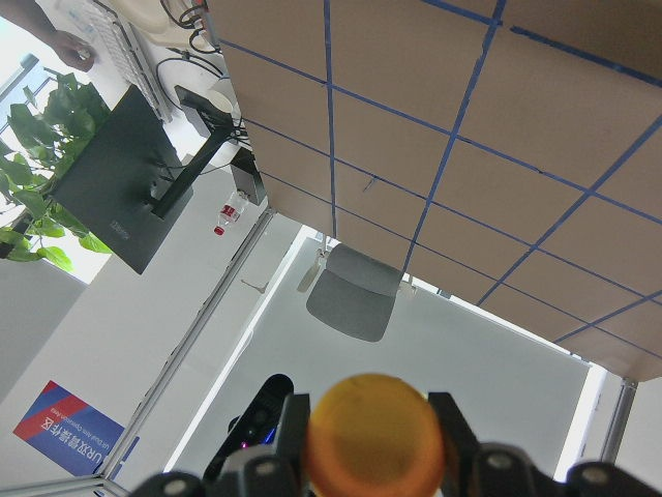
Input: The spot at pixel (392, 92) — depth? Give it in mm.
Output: approx. 807 mm
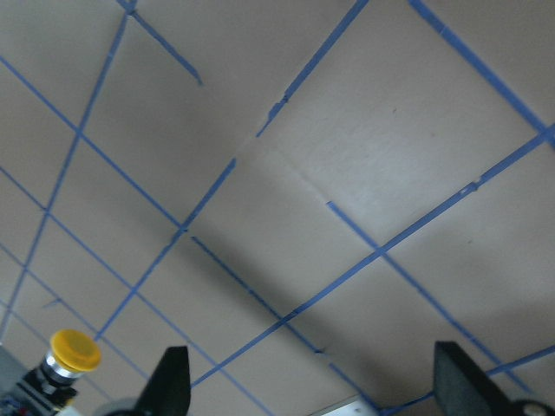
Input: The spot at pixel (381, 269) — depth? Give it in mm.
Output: approx. 585 mm
